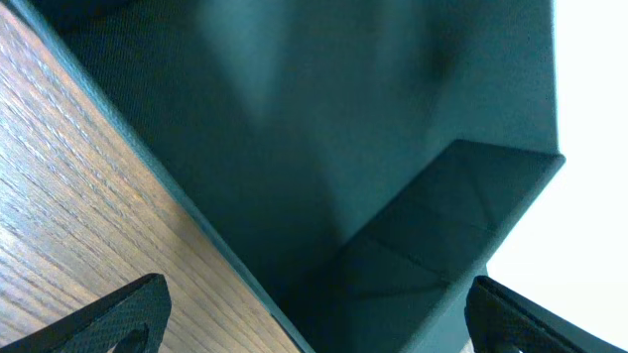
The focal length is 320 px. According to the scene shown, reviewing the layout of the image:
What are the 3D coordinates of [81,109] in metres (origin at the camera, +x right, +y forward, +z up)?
(-0.094, 0.129, 0.027)

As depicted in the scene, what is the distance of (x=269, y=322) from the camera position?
0.676 ft

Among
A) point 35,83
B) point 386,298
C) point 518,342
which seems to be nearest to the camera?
point 518,342

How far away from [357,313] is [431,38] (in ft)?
0.61

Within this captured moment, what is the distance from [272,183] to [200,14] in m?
0.09

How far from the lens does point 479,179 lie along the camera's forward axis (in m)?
0.22

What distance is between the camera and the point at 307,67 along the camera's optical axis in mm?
180

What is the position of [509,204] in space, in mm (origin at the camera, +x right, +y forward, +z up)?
(119, 194, -17)

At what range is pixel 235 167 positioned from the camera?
0.17m

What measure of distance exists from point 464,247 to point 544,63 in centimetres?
12.4

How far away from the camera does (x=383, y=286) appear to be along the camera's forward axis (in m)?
0.18

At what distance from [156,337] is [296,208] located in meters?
0.12

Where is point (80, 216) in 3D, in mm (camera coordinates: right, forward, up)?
(-100, 137, -17)

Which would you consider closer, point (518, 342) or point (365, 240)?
point (518, 342)

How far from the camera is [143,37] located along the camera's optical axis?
0.444ft

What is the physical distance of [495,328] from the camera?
80mm

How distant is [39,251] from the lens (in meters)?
0.13

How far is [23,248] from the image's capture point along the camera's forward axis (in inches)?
5.05

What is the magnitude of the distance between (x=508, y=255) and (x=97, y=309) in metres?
0.37

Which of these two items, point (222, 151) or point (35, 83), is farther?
point (222, 151)

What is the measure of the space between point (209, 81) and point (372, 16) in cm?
10.9

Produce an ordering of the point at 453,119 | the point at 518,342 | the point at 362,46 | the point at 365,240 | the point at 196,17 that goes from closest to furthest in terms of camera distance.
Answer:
the point at 518,342 → the point at 196,17 → the point at 362,46 → the point at 365,240 → the point at 453,119
